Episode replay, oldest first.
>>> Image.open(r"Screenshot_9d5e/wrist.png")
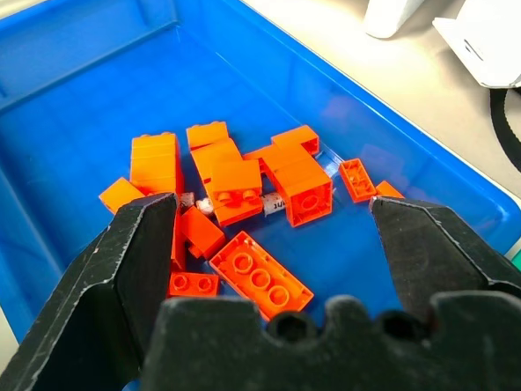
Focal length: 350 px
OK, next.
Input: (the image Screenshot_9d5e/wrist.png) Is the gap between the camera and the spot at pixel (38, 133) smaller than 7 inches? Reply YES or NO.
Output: NO
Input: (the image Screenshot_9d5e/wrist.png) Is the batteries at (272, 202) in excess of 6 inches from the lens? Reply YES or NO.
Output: YES
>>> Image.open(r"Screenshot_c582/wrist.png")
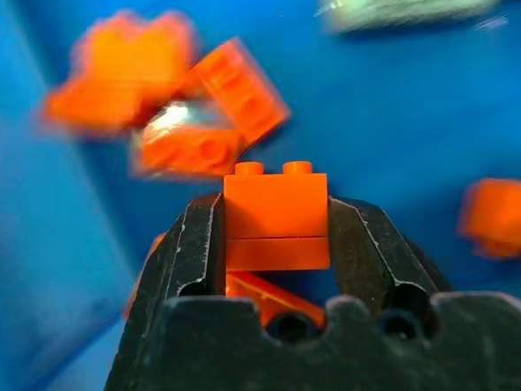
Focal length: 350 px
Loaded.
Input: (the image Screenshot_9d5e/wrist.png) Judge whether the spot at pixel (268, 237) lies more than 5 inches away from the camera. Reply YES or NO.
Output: YES
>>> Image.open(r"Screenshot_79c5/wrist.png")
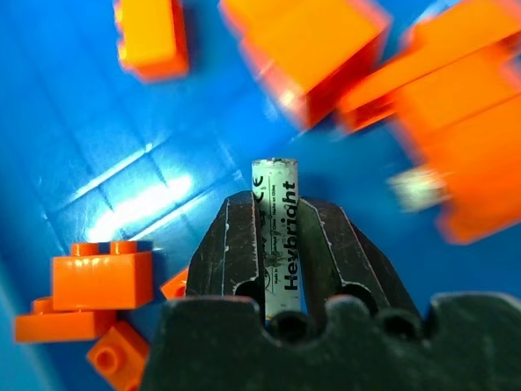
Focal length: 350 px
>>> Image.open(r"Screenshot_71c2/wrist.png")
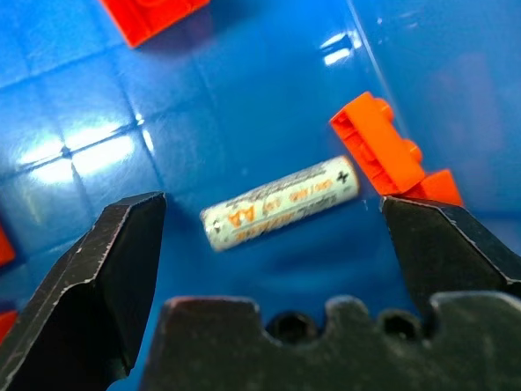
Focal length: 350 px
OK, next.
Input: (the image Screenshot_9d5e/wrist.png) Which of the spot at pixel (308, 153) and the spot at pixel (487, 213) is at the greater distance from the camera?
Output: Of the pair the spot at pixel (308, 153) and the spot at pixel (487, 213), the one farther out is the spot at pixel (308, 153).
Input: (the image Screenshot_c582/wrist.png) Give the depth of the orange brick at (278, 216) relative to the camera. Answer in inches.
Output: Seen from the camera, the orange brick at (278, 216) lies at a depth of 4.2 inches.
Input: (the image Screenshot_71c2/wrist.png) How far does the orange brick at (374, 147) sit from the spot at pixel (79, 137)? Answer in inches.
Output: Measured in 3D, the distance from the spot at pixel (79, 137) to the orange brick at (374, 147) is 3.6 inches.
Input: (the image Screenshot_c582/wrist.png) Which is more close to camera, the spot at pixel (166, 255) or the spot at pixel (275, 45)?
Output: The spot at pixel (166, 255) and the spot at pixel (275, 45) differ in depth, and the closer of them is the spot at pixel (166, 255).
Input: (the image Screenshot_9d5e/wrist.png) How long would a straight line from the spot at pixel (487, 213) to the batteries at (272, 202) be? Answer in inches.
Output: The distance separating the spot at pixel (487, 213) and the batteries at (272, 202) is roughly 4.5 inches.
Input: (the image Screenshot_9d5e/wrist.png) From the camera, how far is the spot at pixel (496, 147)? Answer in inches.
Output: Judging by eye, the spot at pixel (496, 147) is 10.6 inches from the camera.
